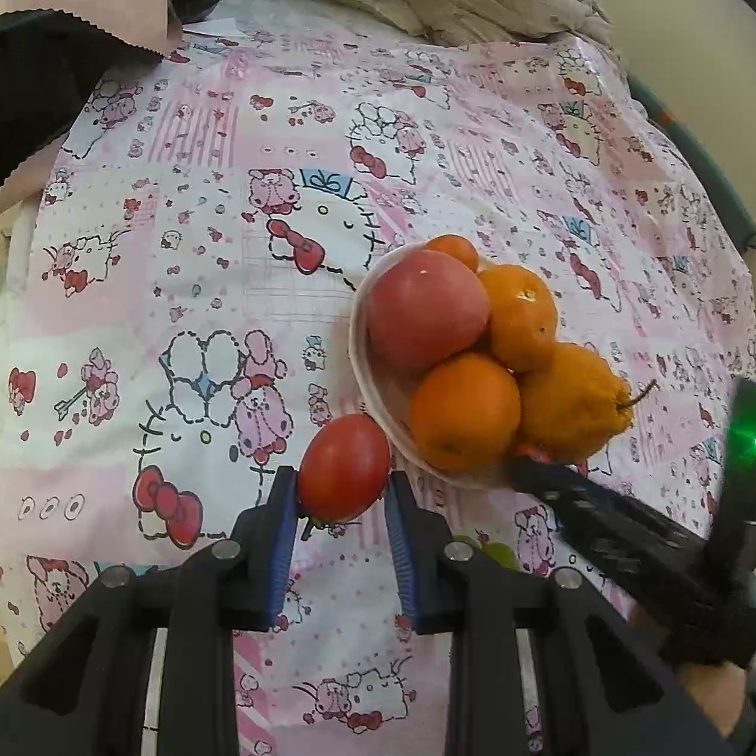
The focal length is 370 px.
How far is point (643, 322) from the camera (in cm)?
36.3
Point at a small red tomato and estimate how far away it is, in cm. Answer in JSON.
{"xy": [345, 463], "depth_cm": 11.2}
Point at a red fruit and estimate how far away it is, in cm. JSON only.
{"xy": [426, 308], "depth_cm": 20.4}
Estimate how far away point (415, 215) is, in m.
0.323
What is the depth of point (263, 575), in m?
0.070
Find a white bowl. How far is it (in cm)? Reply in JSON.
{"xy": [386, 393], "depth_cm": 24.8}
